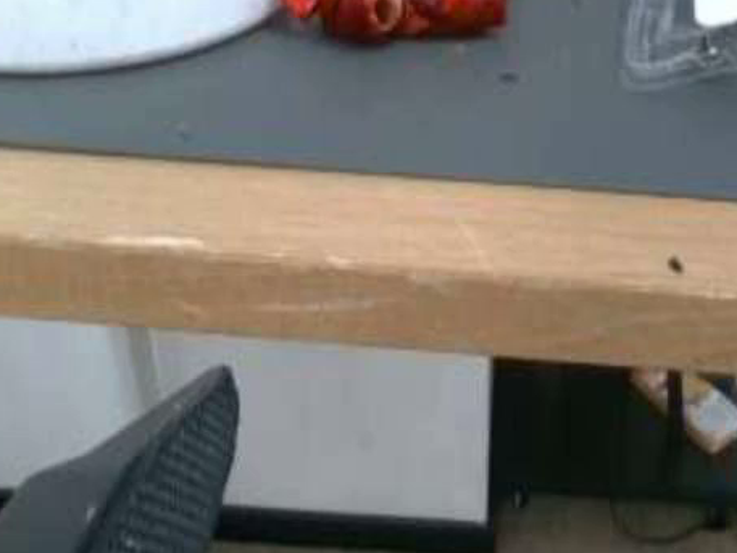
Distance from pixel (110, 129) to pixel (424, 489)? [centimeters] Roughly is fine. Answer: Roughly 90 centimeters.
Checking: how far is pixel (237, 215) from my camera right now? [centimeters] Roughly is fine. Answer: Roughly 26 centimeters.
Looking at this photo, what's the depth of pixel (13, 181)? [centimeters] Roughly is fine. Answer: Roughly 28 centimeters.
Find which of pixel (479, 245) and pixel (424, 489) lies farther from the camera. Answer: Pixel (424, 489).
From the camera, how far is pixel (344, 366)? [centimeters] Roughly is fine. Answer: Roughly 110 centimeters.
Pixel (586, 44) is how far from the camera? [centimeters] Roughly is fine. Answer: Roughly 37 centimeters.
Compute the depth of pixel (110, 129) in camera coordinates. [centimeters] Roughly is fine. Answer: Roughly 31 centimeters.
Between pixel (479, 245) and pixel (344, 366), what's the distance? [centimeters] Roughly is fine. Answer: Roughly 87 centimeters.
